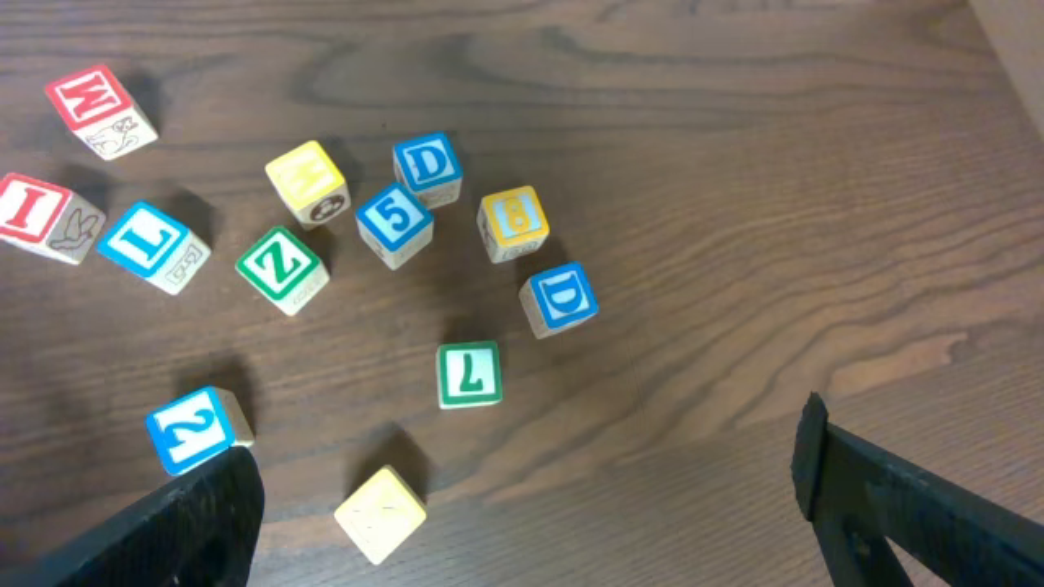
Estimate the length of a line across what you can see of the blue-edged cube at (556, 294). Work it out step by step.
Physical span ≈ 3.2 cm
Edges: (547, 271), (569, 326)
Span in pixels = √((569 − 547)² + (326 − 271)²) = 59 px
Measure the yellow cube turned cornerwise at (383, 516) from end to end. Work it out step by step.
Physical span ≈ 3.1 cm
Edges: (357, 489), (404, 539)
Span in pixels = √((404 − 357)² + (539 − 489)²) = 69 px
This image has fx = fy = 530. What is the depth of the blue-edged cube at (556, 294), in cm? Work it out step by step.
Depth = focal length × physical span / span in pixels = 530 × 3.2 / 59 = 28.7 cm
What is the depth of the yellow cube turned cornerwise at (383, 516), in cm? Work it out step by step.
Depth = focal length × physical span / span in pixels = 530 × 3.1 / 69 = 23.8 cm
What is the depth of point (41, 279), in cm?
26.5
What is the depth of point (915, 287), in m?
0.37
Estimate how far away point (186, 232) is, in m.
0.26
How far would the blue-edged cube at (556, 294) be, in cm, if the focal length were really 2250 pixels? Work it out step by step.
Depth = focal length × physical span / span in pixels = 2250 × 3.2 / 59 = 122.0 cm
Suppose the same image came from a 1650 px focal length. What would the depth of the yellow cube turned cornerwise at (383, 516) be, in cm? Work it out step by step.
Depth = focal length × physical span / span in pixels = 1650 × 3.1 / 69 = 74.1 cm
